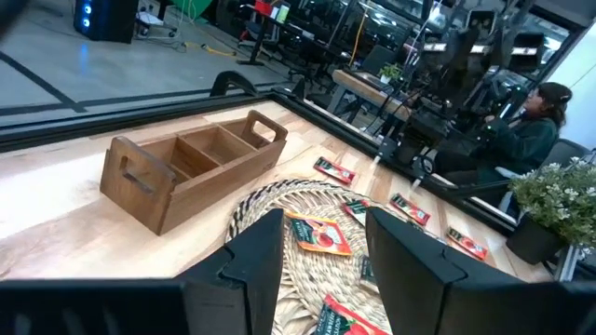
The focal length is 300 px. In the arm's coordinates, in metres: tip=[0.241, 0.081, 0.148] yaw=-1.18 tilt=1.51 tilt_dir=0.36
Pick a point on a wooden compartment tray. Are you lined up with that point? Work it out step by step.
Wooden compartment tray: pixel (169, 176)
Spot straight below the gripper: below the picture
Error right in the picture ≈ -0.089 m
Error up in the picture ≈ 0.138 m
Picture right, in the arm's axes = (cos(yaw), sin(yaw)) = (cos(-1.18), sin(-1.18)) = (0.381, -0.925)
Picture up, in the arm's axes = (-sin(yaw), cos(yaw)) = (0.925, 0.381)
Move = error right × picture right + error up × picture up = -0.089 × (0.381, -0.925) + 0.138 × (0.925, 0.381) = (0.094, 0.135) m
Goal = tip + move = (0.241, 0.081) + (0.094, 0.135) = (0.335, 0.216) m
Distance to move = √(0.094² + 0.135²) = 0.165 m
Lined up (within 0.02 m)? 0.165 ≥ 0.02, so no
